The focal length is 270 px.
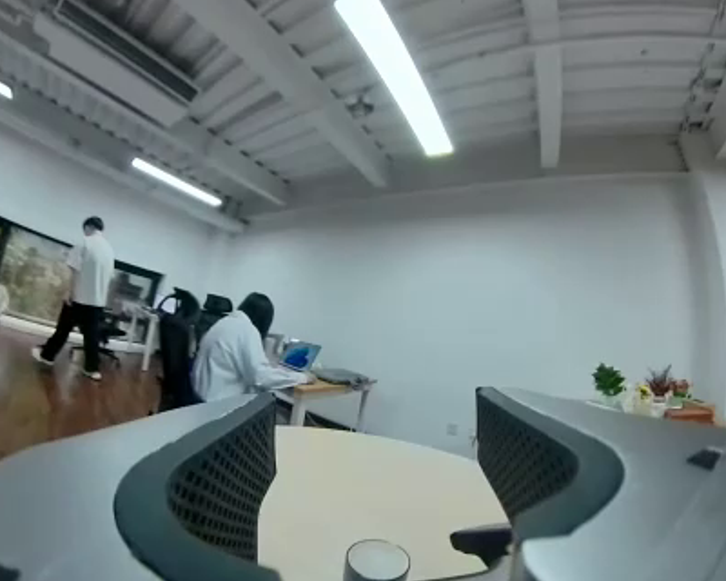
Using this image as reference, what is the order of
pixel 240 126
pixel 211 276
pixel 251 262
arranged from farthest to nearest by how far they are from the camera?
pixel 211 276 > pixel 251 262 > pixel 240 126

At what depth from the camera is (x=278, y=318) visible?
369.6 cm

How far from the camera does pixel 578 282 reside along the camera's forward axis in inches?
75.51

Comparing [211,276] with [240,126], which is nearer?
[240,126]

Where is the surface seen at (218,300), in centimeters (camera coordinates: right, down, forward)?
(-152.4, 12.8, 274.7)

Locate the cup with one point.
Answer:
(376, 580)

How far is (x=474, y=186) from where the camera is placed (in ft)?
8.068

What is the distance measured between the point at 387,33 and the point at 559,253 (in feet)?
6.979

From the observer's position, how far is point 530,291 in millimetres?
2123

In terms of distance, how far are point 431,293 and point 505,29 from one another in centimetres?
224.1

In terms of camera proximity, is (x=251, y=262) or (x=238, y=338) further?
(x=251, y=262)

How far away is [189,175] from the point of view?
3964 mm

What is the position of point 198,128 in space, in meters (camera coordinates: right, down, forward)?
(-1.979, -1.865, 2.644)

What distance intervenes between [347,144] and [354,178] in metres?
0.996

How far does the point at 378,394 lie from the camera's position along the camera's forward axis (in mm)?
2731

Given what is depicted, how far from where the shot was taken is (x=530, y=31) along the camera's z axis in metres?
0.951

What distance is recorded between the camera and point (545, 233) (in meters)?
2.109

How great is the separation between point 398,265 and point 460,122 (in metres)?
1.556
